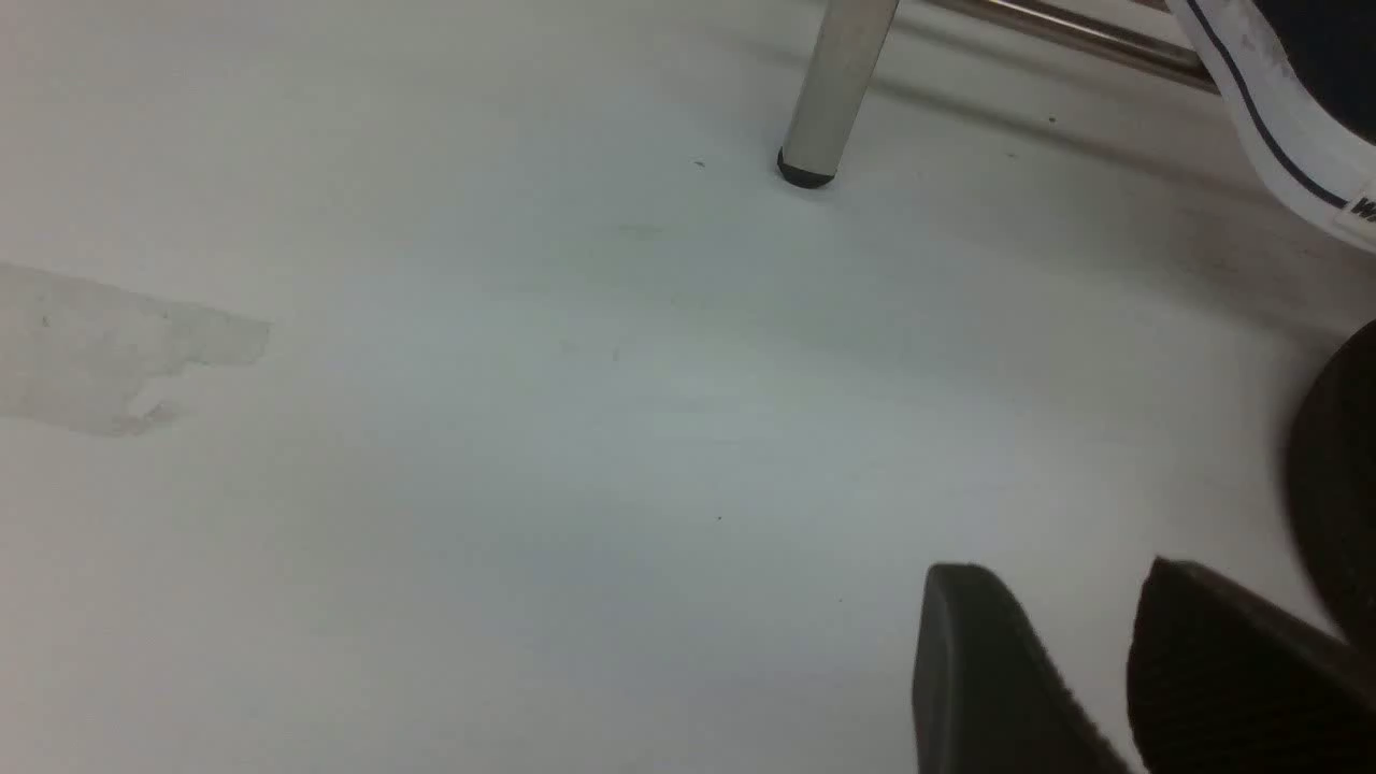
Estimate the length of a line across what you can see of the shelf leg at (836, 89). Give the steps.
Physical size ≈ 2.1 cm
Edge pixels: (803, 79), (862, 98)
Size in the image = √((862 - 803)² + (98 - 79)²) = 62 px
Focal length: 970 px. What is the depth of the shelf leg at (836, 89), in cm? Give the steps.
Depth = focal length × physical size / size in the image = 970 × 2.1 / 62 = 32.9 cm
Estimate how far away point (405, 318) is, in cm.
26.1
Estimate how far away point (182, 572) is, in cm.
20.0
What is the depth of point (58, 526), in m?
0.20
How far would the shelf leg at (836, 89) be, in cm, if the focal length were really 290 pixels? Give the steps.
Depth = focal length × physical size / size in the image = 290 × 2.1 / 62 = 9.8 cm
